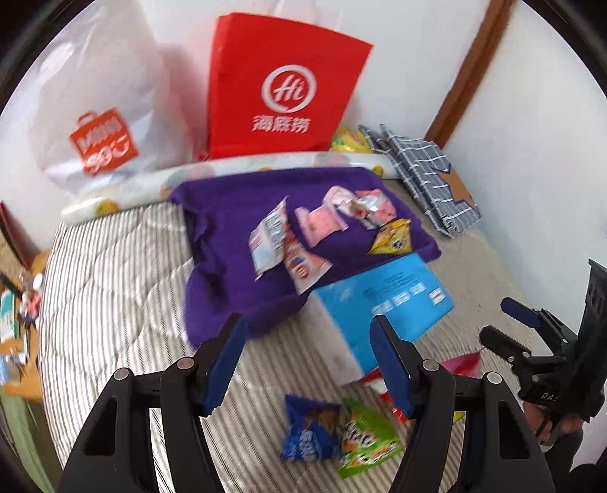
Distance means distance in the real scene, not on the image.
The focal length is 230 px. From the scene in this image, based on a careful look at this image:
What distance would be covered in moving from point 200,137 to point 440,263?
0.500 m

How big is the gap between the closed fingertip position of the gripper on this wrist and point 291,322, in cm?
11.3

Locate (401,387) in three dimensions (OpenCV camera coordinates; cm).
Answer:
(3.3, 4.5, 6.8)

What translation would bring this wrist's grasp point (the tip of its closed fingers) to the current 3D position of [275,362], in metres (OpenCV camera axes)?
(-0.031, 0.065, 0.077)

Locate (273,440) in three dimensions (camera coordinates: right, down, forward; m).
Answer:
(-0.030, 0.160, 0.158)

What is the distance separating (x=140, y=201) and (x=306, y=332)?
28.4 cm

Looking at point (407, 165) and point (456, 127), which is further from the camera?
point (456, 127)

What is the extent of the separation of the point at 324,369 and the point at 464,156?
756 millimetres

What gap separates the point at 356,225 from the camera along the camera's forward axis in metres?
0.351

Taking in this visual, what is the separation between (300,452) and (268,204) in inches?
12.13

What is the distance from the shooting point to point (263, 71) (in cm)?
25.0

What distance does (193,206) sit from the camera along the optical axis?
0.851ft

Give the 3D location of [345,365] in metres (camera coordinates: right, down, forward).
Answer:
(0.032, 0.091, 0.182)

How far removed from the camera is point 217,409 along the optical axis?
16.4cm

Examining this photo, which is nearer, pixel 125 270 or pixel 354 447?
pixel 354 447

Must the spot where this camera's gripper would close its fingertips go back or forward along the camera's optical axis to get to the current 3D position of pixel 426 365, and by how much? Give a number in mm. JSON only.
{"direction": "back", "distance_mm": 60}

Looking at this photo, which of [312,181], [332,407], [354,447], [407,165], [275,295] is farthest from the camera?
[407,165]

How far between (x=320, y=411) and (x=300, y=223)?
0.239 metres

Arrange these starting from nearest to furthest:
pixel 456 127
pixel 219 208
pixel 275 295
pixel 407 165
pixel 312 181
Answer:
pixel 275 295
pixel 219 208
pixel 312 181
pixel 407 165
pixel 456 127

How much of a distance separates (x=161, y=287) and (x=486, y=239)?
69.7cm

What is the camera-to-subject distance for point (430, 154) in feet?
1.804

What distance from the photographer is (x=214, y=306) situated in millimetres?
190

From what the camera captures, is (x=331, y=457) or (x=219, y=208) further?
(x=219, y=208)

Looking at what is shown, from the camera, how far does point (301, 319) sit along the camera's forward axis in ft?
0.775

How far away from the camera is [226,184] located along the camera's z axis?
306mm

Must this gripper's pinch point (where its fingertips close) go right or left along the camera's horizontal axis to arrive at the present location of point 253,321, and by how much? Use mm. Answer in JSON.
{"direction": "left", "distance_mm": 48}

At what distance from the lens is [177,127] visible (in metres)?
0.262
